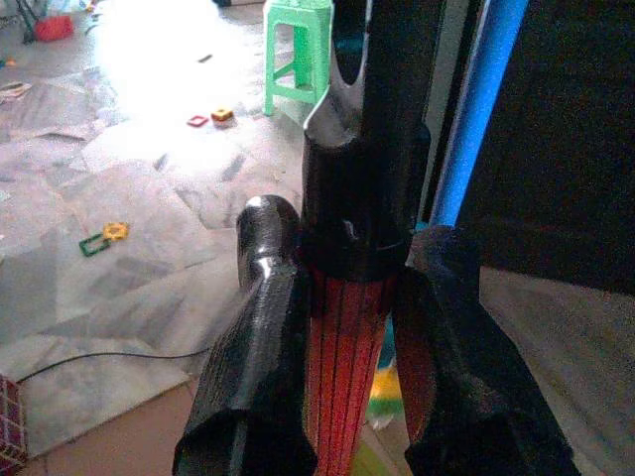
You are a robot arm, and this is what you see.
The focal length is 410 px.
Please tell me the depth of the spot at pixel (616, 271) as seen from the camera.

~94.0 cm

Please tell me the depth of the spot at pixel (28, 414) as seen from the camera.

~81.5 cm

Please tell me the depth of the spot at pixel (126, 265) as seen from the camera.

~108.1 cm

